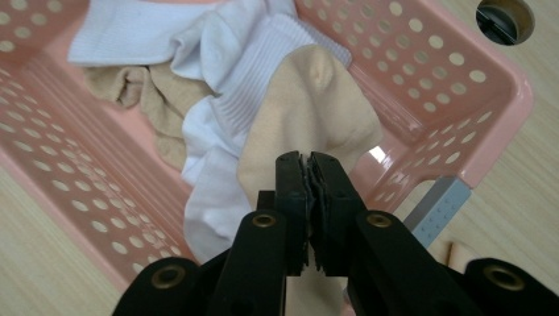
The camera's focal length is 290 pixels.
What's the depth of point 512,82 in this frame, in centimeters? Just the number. 14.6
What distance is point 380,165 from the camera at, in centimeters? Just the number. 21.9
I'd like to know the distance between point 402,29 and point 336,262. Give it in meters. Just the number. 0.154
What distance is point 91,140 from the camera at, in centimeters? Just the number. 21.7
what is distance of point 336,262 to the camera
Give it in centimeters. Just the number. 8.1
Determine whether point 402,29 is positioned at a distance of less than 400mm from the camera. Yes.
